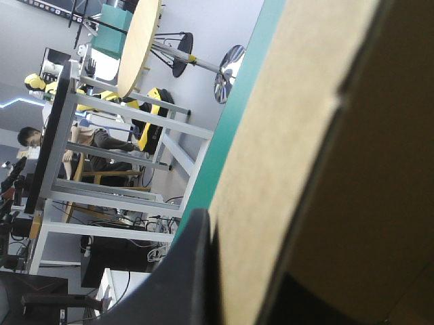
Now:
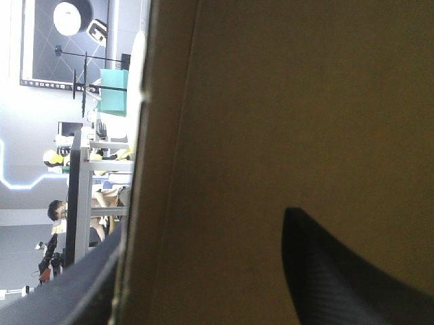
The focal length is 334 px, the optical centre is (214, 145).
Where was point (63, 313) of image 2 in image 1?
on the gripper
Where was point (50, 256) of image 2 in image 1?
[15, 177]
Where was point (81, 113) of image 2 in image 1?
[73, 44]
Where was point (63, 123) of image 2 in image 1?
[50, 50]
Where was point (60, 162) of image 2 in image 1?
[42, 88]
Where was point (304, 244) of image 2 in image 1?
on the gripper
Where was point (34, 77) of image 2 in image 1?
out of view
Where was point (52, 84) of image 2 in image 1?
[47, 7]
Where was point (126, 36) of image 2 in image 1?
out of view
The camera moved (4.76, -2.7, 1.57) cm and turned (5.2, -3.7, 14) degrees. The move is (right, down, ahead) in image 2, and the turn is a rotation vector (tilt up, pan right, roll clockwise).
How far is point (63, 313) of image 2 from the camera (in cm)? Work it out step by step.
Same point in image 1: it moves with the camera, so can't triangulate
Depth ≈ 6.1 cm
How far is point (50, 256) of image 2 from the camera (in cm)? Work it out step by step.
Same point in image 1: (15, 177)
Lens distortion: small
With the camera's turn undone = (15, 177) rotated by (-5.2, 3.7, -14) degrees = (56, 250)
Parallax in x = 56 − 50 = 6 px, too small to triangulate
Depth ≈ 318.7 cm
